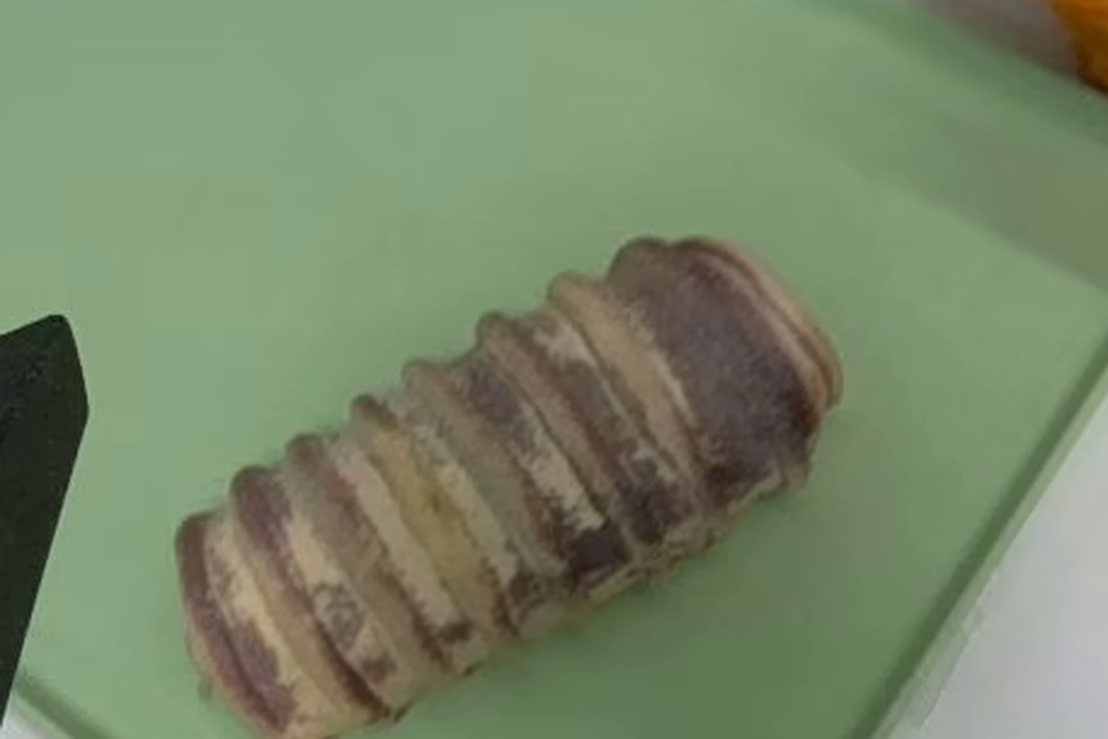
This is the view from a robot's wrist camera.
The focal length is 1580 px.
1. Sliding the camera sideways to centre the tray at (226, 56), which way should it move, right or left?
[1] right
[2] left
2
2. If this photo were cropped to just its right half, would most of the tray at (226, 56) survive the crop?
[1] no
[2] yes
1
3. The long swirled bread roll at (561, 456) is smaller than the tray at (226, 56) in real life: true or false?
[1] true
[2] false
1
